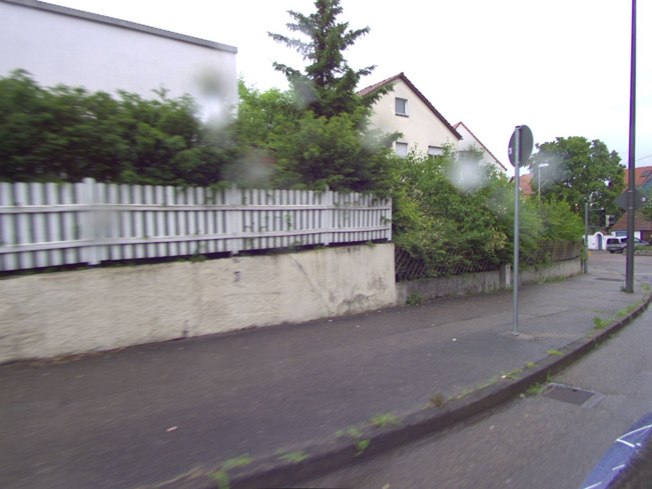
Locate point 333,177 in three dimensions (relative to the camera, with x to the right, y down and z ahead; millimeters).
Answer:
(114, -1097, 6822)

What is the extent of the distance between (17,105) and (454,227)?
8461 mm

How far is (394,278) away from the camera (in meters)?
8.22

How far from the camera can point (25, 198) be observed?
13.2 feet

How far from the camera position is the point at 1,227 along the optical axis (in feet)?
12.9

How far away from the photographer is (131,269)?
468cm

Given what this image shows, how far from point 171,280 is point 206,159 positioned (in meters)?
1.59

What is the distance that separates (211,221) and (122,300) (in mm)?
1490

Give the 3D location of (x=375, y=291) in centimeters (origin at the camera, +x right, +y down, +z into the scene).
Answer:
(94, 86, 776)

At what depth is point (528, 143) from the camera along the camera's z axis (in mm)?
5952

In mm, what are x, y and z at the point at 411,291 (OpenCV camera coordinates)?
(1787, 947, 8631)

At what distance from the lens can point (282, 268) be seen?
619 centimetres

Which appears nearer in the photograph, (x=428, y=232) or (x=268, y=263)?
(x=268, y=263)

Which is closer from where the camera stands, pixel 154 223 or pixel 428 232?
pixel 154 223

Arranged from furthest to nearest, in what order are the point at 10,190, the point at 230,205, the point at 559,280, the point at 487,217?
the point at 559,280 → the point at 487,217 → the point at 230,205 → the point at 10,190

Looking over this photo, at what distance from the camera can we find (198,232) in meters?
5.27

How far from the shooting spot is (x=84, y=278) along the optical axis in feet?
14.3

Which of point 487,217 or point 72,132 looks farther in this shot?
point 487,217

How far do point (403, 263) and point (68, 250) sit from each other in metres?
6.29

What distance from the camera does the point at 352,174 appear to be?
7.51m

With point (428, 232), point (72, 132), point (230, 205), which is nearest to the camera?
point (72, 132)

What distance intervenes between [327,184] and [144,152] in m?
2.85

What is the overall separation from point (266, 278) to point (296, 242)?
0.79 m
